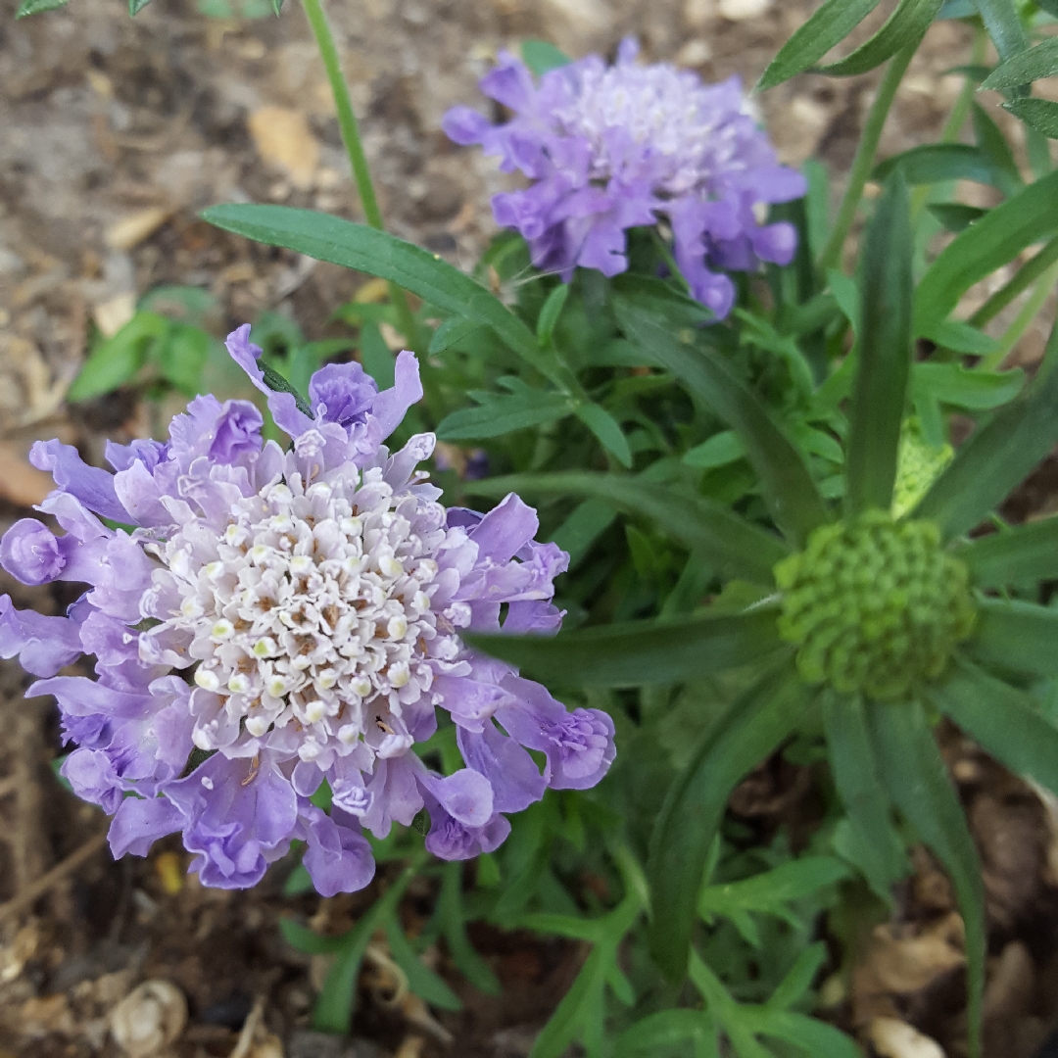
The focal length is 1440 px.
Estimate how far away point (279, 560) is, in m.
0.128
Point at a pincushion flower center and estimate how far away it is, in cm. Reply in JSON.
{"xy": [312, 612], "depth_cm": 12.8}
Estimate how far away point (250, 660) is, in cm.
12.9
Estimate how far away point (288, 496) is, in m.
0.129
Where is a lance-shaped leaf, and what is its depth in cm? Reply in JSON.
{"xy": [380, 264], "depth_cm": 14.4}
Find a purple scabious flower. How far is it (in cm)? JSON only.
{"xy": [634, 167], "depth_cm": 16.4}
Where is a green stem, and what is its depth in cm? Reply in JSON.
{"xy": [865, 157], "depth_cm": 17.0}
